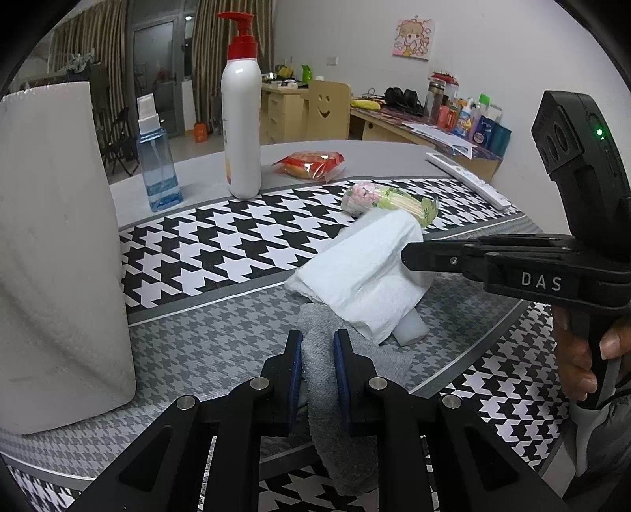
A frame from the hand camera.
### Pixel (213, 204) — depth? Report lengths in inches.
9.0 in

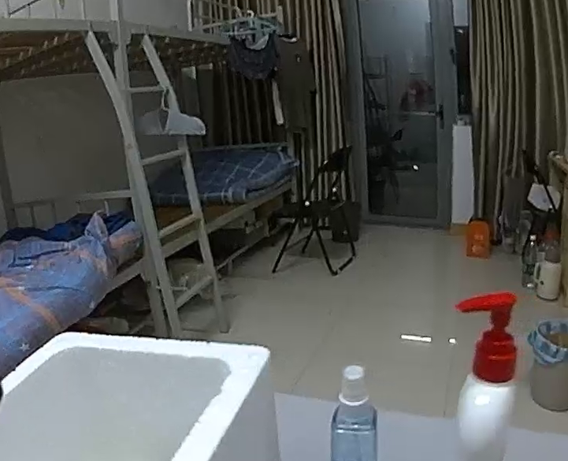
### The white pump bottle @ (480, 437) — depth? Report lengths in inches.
9.9 in

